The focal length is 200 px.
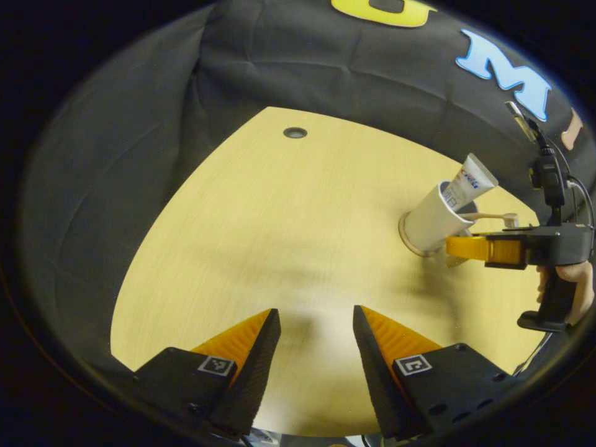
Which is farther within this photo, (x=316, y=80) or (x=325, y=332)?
(x=316, y=80)

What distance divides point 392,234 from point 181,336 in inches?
15.05

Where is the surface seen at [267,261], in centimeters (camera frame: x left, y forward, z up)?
(4.4, 27.9, -6.2)

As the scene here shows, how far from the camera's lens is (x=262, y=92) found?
52.2cm

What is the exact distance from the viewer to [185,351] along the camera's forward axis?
0.067 m

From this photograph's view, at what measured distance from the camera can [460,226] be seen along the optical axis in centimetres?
20.3

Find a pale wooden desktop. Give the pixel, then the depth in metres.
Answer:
[262, 223], 0.312 metres

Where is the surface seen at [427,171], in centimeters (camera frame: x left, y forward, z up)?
(-32.5, 41.0, 15.4)

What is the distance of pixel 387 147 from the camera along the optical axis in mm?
446

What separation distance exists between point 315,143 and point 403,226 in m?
0.290

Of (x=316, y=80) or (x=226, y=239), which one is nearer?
(x=226, y=239)

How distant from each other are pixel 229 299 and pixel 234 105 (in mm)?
708

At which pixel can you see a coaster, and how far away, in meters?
(405,236), 0.299 meters

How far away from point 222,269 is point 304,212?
0.546 ft

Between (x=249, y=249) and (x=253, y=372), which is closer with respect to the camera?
(x=253, y=372)

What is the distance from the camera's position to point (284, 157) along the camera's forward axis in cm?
40.2

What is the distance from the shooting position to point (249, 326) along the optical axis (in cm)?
11.1

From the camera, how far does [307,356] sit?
208mm

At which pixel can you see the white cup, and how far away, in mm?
[433, 218], 233 mm

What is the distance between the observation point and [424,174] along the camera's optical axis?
1.318ft
